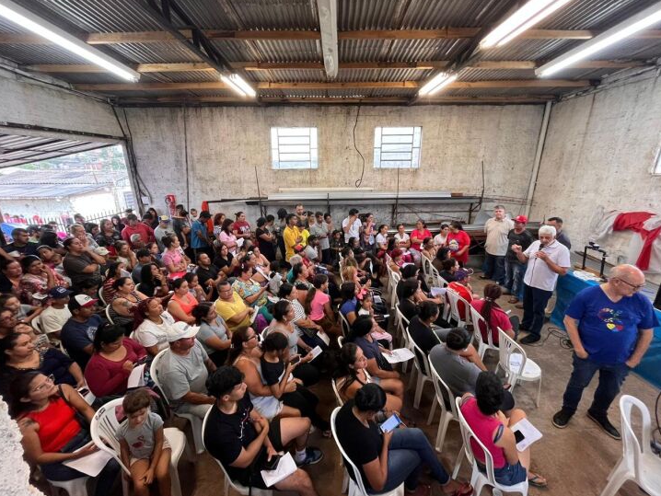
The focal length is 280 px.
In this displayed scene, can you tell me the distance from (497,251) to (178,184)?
370 inches

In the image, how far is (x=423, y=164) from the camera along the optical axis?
892 centimetres

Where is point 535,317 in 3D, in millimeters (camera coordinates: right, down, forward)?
(3315, 1134, 4454)

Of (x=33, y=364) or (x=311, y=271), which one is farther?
(x=311, y=271)

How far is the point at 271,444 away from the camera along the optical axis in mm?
2238

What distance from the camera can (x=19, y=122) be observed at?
17.5 ft

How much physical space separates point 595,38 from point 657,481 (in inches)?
212

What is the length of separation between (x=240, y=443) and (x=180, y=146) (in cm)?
905

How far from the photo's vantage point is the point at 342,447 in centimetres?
194

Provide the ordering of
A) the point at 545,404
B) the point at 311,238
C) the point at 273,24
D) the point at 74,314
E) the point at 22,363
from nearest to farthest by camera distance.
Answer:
the point at 22,363 → the point at 74,314 → the point at 545,404 → the point at 273,24 → the point at 311,238

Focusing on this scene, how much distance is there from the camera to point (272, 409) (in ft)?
8.26

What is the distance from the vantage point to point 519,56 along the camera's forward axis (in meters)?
5.39

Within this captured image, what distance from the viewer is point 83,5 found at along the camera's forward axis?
3615 millimetres

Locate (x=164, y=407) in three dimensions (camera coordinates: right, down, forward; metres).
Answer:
(-1.55, 1.49, 2.59)

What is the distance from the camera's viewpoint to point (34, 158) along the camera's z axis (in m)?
9.54

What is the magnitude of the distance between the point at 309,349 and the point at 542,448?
2.65 m

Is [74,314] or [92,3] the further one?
[92,3]

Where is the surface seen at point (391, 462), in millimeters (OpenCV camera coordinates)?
(462, 1616, 2082)

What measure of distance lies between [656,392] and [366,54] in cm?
683

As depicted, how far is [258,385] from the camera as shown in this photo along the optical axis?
2.46m

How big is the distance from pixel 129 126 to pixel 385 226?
27.2 ft

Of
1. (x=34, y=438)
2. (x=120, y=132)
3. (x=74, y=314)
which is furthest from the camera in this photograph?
(x=120, y=132)

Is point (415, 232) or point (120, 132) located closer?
point (415, 232)
